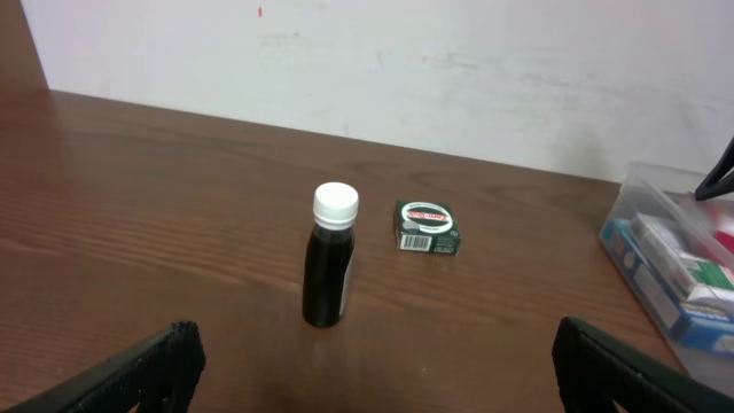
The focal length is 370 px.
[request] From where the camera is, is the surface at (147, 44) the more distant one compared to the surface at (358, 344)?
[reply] Yes.
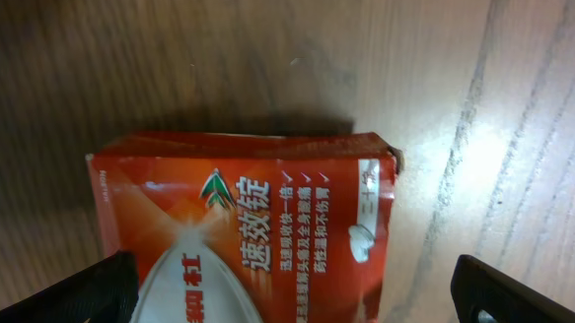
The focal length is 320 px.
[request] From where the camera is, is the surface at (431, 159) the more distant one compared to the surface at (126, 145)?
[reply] Yes.
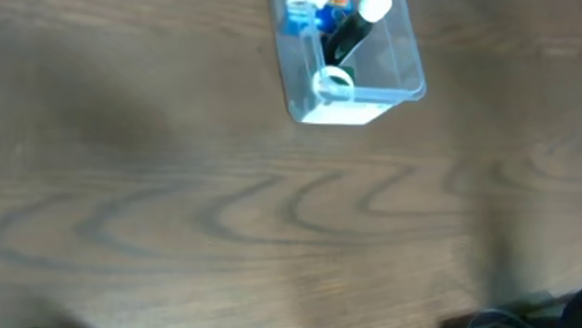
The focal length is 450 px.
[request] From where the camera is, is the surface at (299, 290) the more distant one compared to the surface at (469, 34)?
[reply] No.
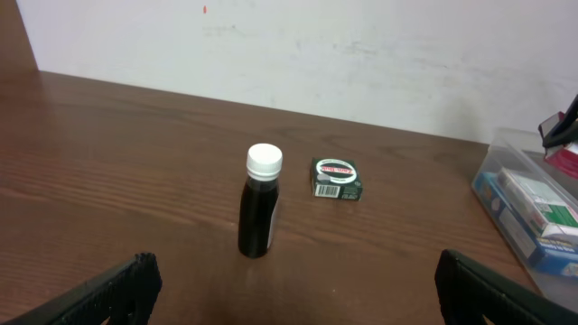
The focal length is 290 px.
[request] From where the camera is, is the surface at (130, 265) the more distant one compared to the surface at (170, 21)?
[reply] No.
